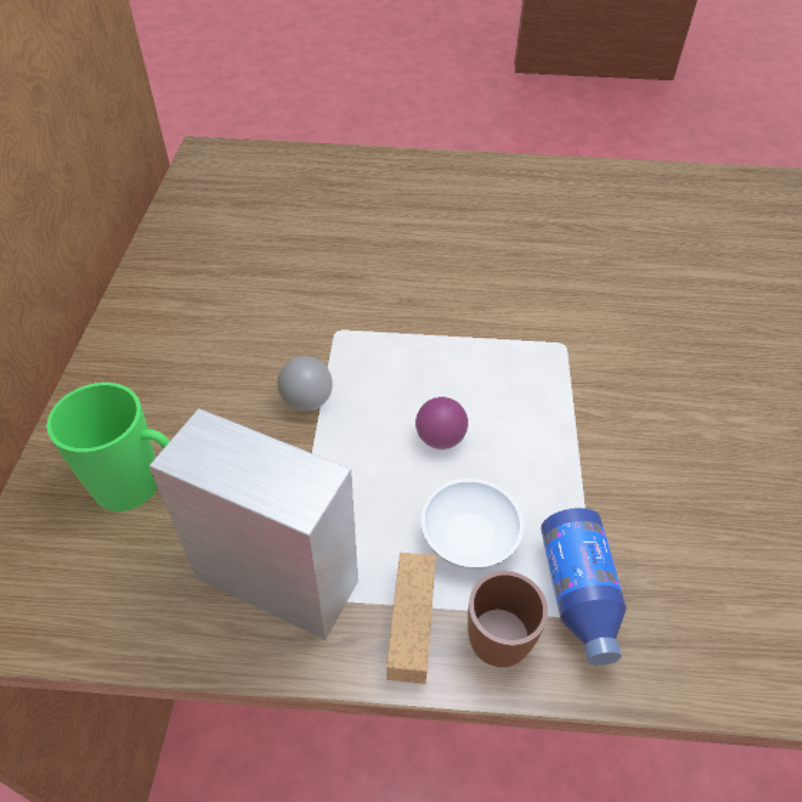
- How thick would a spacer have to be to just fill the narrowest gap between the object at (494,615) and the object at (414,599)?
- 3.2 cm
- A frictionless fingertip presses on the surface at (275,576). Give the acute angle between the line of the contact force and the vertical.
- 90 degrees
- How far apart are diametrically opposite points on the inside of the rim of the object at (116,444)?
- 7.9 cm
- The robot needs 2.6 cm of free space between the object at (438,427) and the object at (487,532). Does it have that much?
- yes
